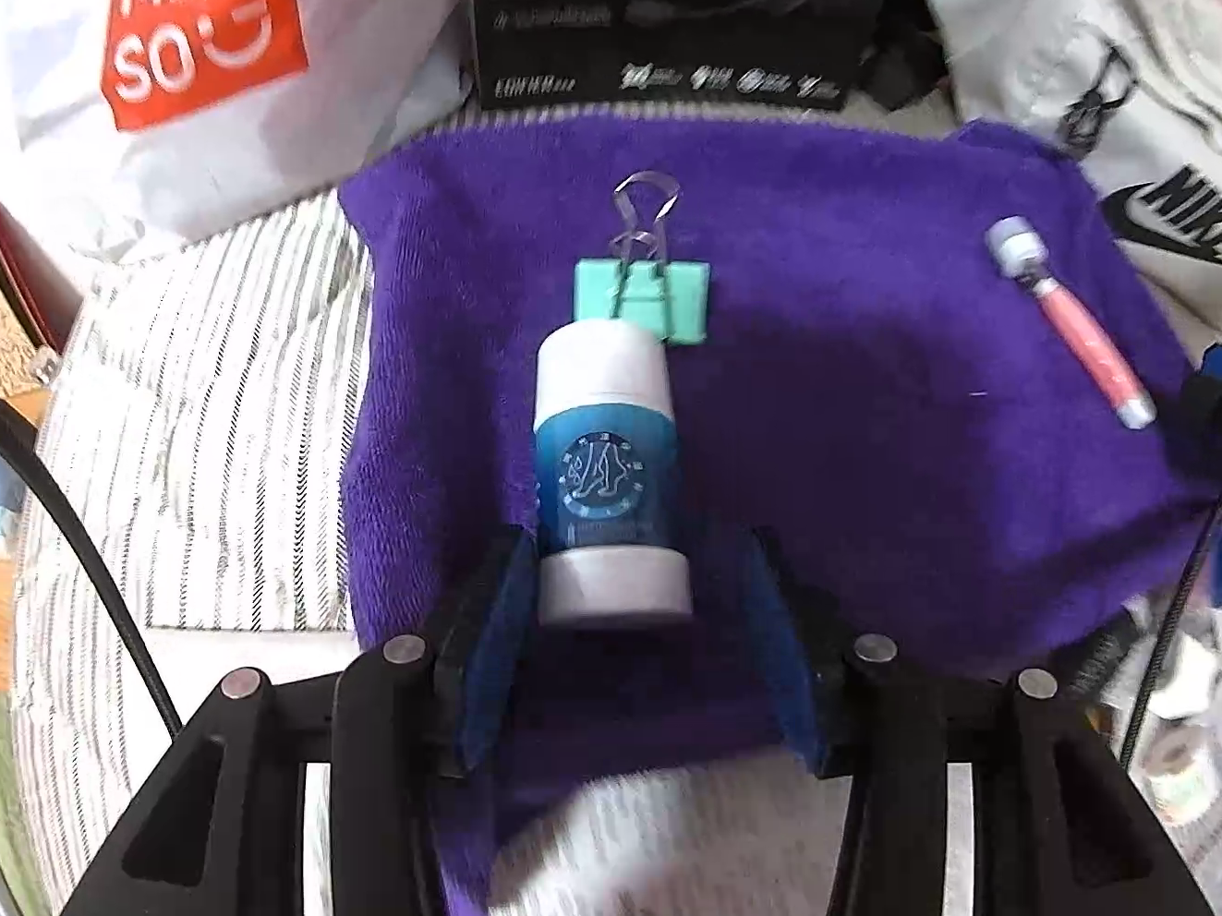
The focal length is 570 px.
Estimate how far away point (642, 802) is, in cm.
11.9
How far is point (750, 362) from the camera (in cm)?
18.6
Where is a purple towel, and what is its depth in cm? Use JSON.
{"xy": [880, 402], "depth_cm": 18.2}
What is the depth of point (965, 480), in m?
0.169
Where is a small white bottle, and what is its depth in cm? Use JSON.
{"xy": [613, 569], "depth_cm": 11.5}
